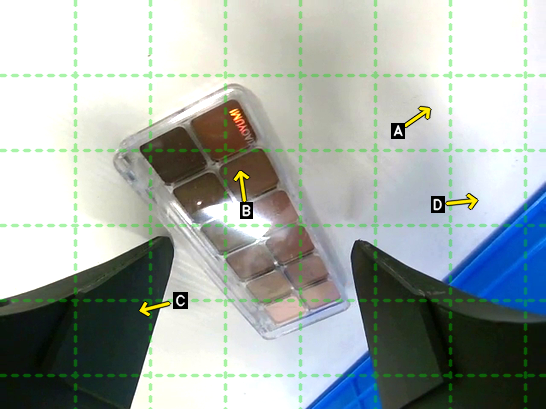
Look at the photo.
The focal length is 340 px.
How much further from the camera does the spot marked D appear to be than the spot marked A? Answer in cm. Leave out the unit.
3.1

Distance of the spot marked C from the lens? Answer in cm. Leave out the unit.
11.8

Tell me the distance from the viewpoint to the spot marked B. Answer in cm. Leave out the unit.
13.2

